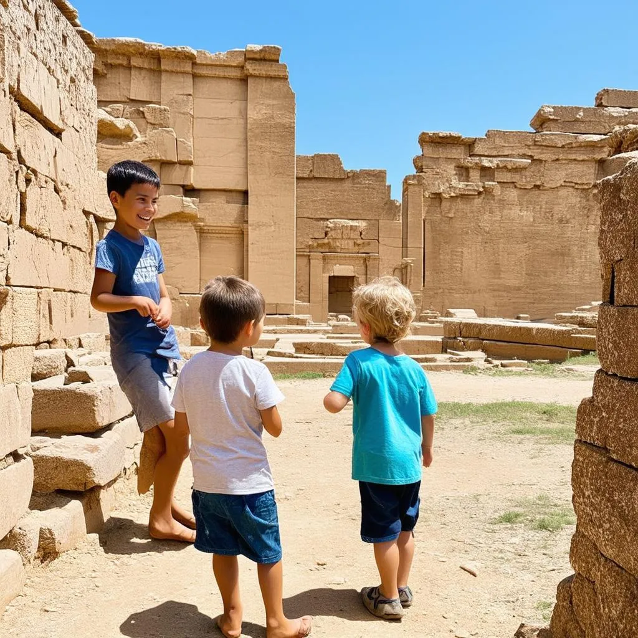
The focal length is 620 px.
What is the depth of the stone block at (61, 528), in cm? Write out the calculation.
Edge pixels: (79, 500), (40, 557)
True span ≈ 33.0 cm
Span in pixels = sqrt((79 - 40)^2 + (557 - 500)^2) = 69 px
Distance = focal length * true span / span in pixels = 620 * 33.0 / 69 = 296.5 cm
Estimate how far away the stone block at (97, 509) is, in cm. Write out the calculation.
Edge pixels: (97, 488), (97, 532)
True span ≈ 24.2 cm
Span in pixels = 532 - 488 = 44 px
Distance = focal length * true span / span in pixels = 620 * 24.2 / 44 = 341.0 cm
